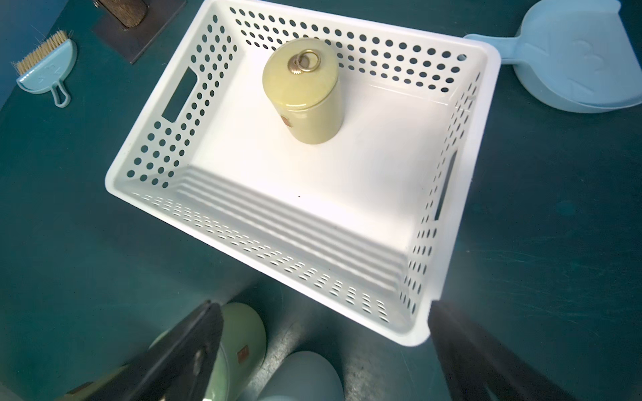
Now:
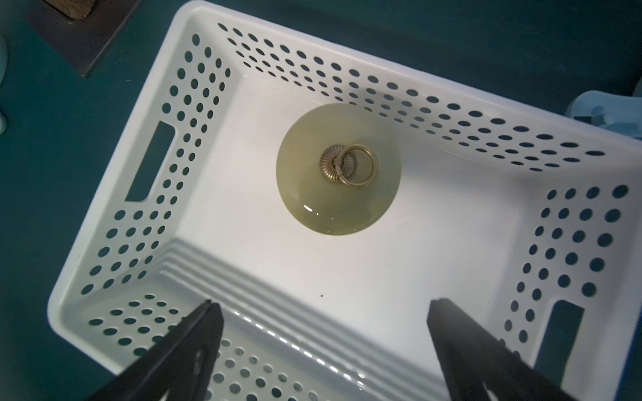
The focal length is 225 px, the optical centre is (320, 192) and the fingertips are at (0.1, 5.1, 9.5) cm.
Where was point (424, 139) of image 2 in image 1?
[371, 81]
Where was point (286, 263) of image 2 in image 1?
[274, 176]
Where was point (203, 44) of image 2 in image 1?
[219, 23]
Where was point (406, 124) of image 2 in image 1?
[356, 70]
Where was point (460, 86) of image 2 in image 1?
[376, 23]
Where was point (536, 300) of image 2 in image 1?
[443, 164]
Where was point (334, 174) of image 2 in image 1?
[296, 68]
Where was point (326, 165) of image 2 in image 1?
[292, 66]
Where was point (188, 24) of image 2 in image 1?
[211, 7]
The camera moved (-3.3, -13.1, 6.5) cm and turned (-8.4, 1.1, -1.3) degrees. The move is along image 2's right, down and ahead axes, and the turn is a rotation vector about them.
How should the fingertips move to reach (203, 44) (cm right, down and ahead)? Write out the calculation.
Match in image 1: (219, 23)
Lens distortion: small, but non-square pixels can throw off triangulation
Estimated depth ≈ 18.5 cm
Right of the camera ≈ -9.7 cm
Down from the camera ≈ -11.3 cm
Offset = (right, down, depth) - fingertips = (-9.7, -11.3, 18.5) - (0.1, 5.1, 9.5) = (-9.8, -16.4, 9.0) cm
Between the fingers? no
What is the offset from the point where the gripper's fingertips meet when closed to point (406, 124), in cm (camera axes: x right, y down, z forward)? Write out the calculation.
Match in image 1: (356, 70)
Lens distortion: small, but non-square pixels can throw off triangulation
Estimated depth ≈ 20.2 cm
Right of the camera ≈ 7.7 cm
Down from the camera ≈ -5.6 cm
Offset = (right, down, depth) - fingertips = (7.7, -5.6, 20.2) - (0.1, 5.1, 9.5) = (7.6, -10.7, 10.7) cm
Between the fingers? no
